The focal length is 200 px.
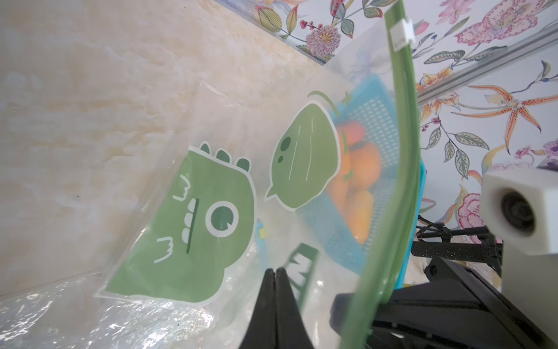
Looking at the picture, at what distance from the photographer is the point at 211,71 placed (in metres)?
0.311

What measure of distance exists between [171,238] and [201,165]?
0.301 ft

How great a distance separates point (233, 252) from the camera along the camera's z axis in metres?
0.266

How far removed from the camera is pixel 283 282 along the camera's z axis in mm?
83

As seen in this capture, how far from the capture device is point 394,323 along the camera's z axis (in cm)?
10.4

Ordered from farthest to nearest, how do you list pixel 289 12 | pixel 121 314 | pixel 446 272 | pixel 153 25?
pixel 289 12 → pixel 153 25 → pixel 121 314 → pixel 446 272

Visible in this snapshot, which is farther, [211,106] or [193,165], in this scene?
[211,106]

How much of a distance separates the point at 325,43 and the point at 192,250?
0.517 meters

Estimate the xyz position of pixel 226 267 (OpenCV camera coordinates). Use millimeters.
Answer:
(-65, 119, 256)

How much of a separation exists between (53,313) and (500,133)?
0.949 m

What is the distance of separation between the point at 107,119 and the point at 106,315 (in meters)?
0.186

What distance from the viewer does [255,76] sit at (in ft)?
1.190

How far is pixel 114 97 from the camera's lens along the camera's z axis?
0.226 meters

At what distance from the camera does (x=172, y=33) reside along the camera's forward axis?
0.286 m

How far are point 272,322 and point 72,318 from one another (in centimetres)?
22.0

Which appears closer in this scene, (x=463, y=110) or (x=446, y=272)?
(x=446, y=272)

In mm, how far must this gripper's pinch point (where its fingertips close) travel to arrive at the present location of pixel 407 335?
73

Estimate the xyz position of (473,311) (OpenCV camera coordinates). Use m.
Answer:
(0.104, 0.070, 0.103)

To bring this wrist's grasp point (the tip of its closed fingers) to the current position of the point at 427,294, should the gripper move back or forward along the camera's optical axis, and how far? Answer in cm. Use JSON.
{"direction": "forward", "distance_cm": 1.9}

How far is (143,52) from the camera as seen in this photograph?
25.6 centimetres

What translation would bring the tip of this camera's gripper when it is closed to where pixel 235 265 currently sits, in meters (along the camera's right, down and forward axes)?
(-0.055, 0.070, 0.168)

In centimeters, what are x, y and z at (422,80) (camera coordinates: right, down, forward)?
(49.0, -28.2, 65.5)

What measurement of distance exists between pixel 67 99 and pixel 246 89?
22.5 cm

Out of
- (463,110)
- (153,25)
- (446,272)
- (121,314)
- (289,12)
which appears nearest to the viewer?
(446,272)

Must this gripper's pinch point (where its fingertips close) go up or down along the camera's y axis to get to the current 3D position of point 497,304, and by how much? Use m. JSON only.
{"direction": "down", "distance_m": 0.019}

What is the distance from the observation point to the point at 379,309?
0.358 ft

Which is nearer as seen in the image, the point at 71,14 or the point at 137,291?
the point at 137,291
